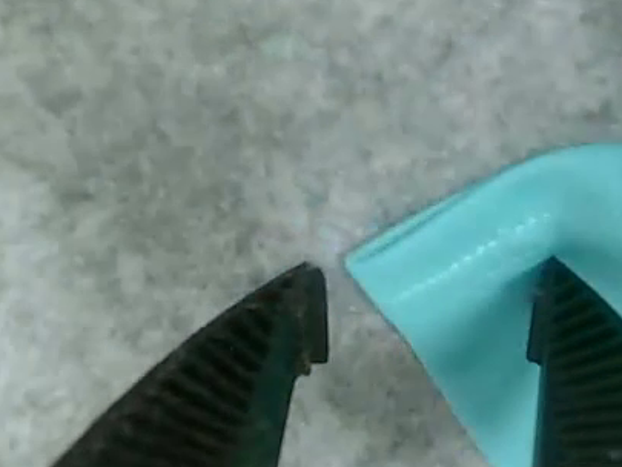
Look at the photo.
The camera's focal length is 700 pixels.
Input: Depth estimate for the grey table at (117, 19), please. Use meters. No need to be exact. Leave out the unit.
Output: 0.10
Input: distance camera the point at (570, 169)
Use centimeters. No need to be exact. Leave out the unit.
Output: 11
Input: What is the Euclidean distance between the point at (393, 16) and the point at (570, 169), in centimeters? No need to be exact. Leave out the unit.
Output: 4
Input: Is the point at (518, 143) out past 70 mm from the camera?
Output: Yes.
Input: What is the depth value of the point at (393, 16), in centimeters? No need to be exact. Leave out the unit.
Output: 10
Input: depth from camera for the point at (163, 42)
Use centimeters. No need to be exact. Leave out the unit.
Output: 10
